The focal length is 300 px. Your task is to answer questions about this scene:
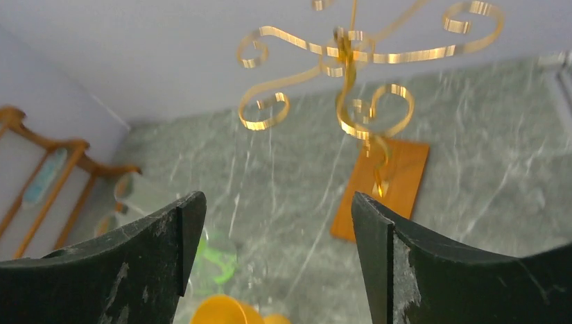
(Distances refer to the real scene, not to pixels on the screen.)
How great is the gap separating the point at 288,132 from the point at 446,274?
66.2 cm

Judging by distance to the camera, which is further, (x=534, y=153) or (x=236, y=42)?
(x=236, y=42)

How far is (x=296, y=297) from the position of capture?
0.51m

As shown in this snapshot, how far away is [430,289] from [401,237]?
1.9cm

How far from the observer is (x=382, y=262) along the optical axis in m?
0.10

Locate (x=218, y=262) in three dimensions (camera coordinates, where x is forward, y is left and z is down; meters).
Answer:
(0.594, 0.132, 0.198)

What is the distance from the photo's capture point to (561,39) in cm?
53.7

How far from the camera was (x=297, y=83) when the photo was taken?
73.8 cm

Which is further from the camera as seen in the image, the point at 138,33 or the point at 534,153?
the point at 138,33

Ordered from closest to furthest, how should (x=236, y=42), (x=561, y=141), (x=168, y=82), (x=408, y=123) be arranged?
(x=561, y=141) < (x=408, y=123) < (x=236, y=42) < (x=168, y=82)

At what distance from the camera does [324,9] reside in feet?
1.86

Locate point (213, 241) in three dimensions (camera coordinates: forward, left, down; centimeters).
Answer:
(63.6, 15.2, 16.8)

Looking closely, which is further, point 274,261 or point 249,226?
point 249,226

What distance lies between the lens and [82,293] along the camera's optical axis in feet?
0.20

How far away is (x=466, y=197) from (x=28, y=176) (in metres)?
0.97

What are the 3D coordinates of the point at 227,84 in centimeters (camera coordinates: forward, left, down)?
(78.5, 15.4, -20.1)

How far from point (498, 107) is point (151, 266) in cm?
63.8

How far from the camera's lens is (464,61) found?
0.61 meters

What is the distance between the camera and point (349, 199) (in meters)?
0.54

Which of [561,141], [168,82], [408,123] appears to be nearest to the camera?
[561,141]

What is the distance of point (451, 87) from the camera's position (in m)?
0.60

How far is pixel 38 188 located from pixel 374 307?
2.851 ft

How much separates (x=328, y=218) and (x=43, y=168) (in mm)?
723
